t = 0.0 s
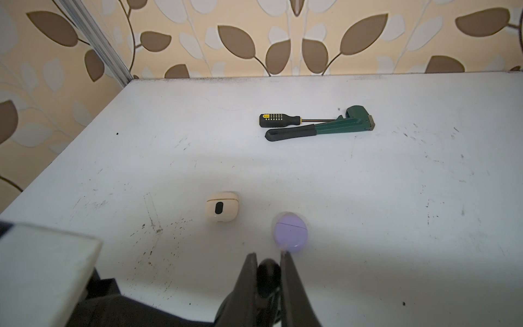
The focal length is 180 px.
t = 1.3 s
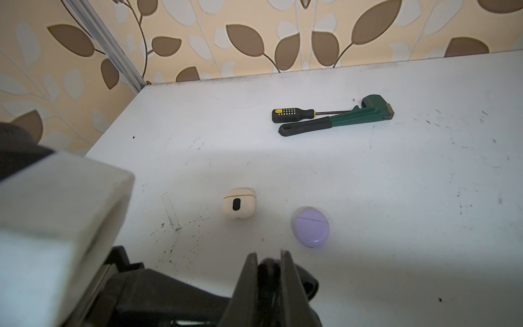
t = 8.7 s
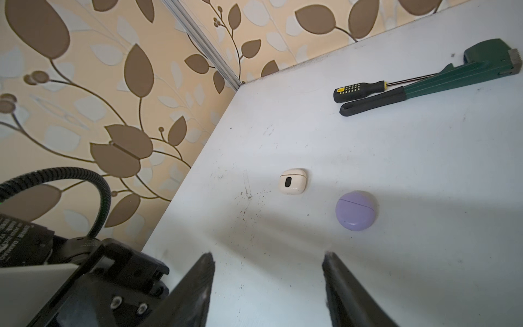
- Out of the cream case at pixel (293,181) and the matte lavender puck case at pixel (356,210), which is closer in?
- the matte lavender puck case
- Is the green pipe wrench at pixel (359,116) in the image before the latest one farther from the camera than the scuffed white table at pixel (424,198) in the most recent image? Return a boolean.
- true
